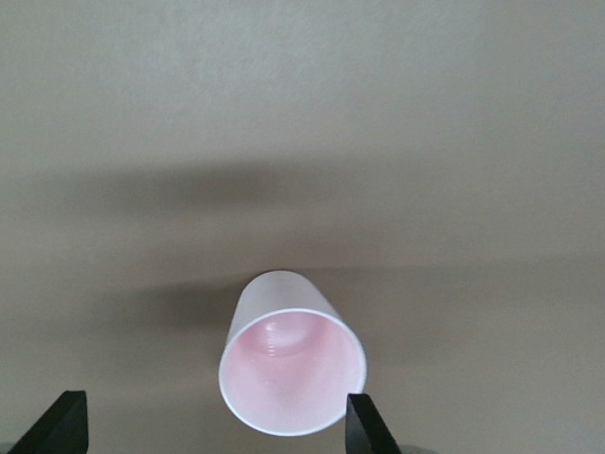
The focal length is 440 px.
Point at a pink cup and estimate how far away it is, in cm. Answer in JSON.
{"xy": [292, 362], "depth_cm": 29.5}
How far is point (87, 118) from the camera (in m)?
0.27
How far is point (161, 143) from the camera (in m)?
0.27
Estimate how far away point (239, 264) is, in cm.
29.6
